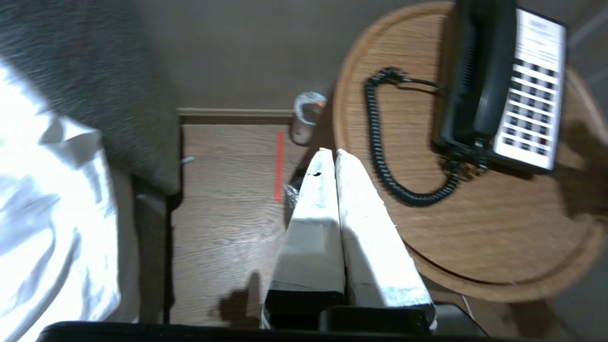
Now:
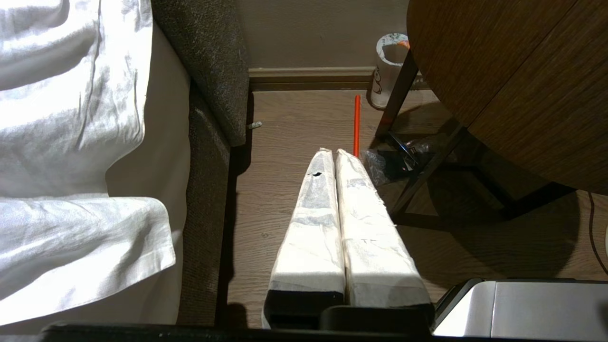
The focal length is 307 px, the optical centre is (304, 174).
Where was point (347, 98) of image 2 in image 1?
[271, 133]
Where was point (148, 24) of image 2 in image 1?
[116, 213]
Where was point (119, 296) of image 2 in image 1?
out of view
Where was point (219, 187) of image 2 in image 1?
[159, 243]
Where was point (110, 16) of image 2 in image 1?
[88, 217]
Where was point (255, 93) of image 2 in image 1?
[185, 126]
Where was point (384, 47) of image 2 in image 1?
[302, 106]
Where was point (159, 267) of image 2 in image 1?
out of view
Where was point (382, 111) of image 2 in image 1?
[302, 146]
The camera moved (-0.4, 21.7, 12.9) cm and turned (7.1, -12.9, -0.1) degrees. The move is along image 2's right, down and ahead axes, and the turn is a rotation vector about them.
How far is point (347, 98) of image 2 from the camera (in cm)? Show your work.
Same point in image 1: (271, 133)
Lens distortion: small
Corrected for the turn = (271, 133) rotated by (-7.1, 12.9, 0.1) degrees = (341, 171)
Parallax in y = 171 - 98 = 73 px
Pixels from centre = 171 - 174 = -3 px
Depth = (focal length * move down - pixels from centre * move ahead) / parallax = (307 * 21.7 - (-3) * 12.9) / 73 = (6661.9 - (-38.7)) / 73 = 6700.6 / 73 = 91.8 cm
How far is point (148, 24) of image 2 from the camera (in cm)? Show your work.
Same point in image 1: (116, 213)
Lens distortion: small
Corrected for the turn = (116, 213) rotated by (-7.1, 12.9, 0.1) degrees = (198, 246)
Parallax in y = 246 - 24 = 222 px
Pixels from centre = 246 - 174 = 72 px
Depth = (focal length * move down - pixels from centre * move ahead) / parallax = (307 * 21.7 - 72 * 12.9) / 222 = (6661.9 - 928.8) / 222 = 5733.1 / 222 = 25.8 cm
